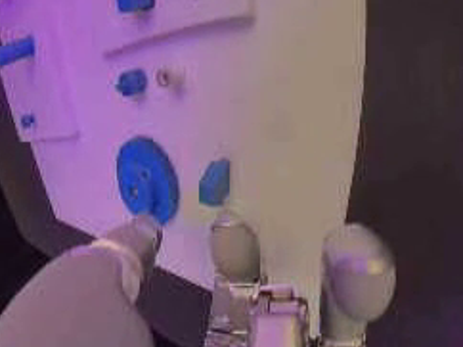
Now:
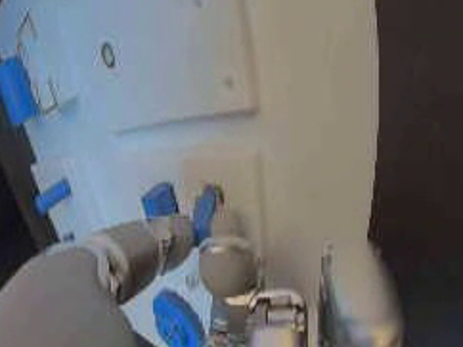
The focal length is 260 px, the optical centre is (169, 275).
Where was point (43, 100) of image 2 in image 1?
out of view
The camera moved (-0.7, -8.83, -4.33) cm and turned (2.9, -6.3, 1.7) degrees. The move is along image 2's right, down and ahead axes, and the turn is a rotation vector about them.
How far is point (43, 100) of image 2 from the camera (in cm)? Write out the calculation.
Match in image 1: out of view, so can't triangulate
Estimated depth ≈ 19.4 cm
